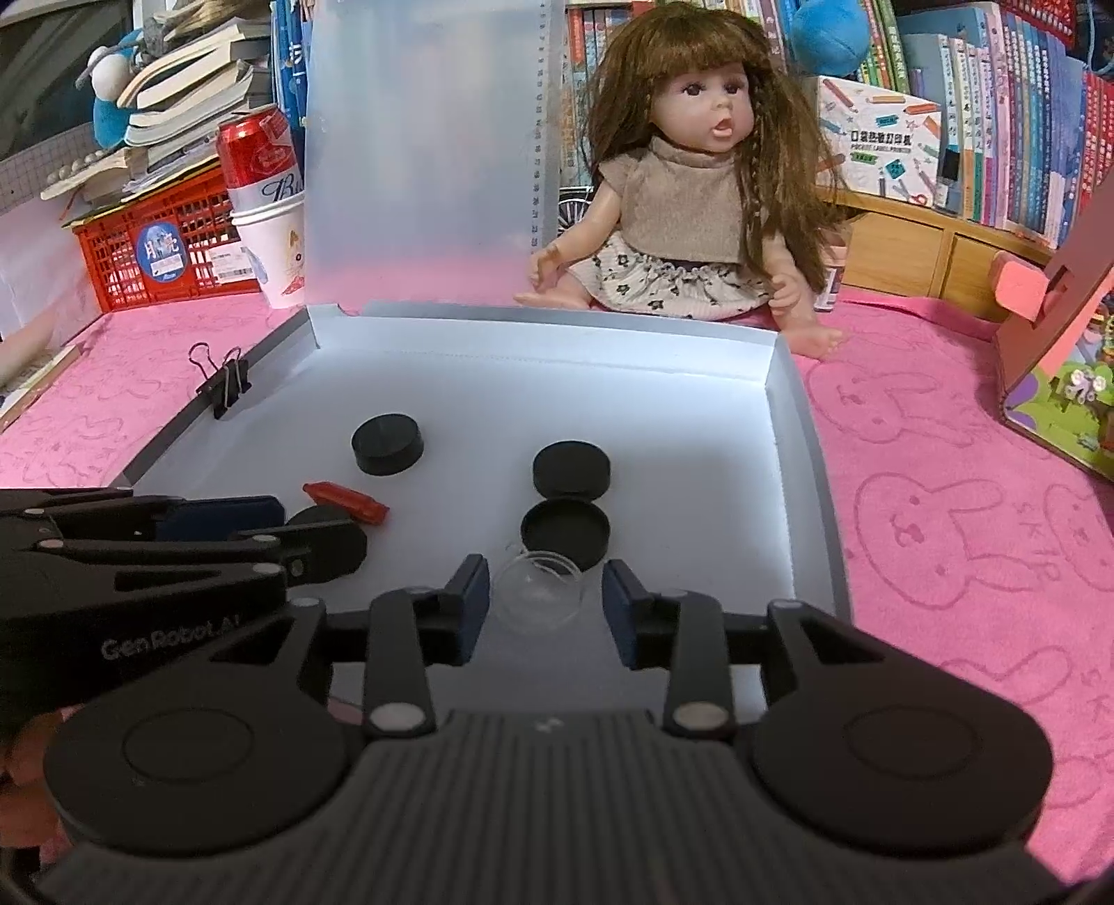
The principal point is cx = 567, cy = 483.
Estimate the offset from the camera to the black binder clip in millimeters, expressed along x right, y down, z forward. (-181, -35, 248)
